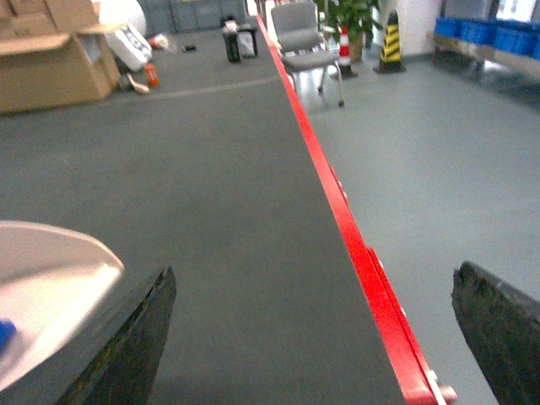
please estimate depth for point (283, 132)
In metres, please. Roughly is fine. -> 0.94 m.
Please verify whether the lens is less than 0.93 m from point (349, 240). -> Yes.
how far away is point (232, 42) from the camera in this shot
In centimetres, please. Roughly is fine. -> 162 cm.
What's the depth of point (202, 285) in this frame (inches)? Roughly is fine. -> 20 in.
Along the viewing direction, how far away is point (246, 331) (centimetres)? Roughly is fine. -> 43 cm.
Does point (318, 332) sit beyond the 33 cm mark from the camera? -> Yes.
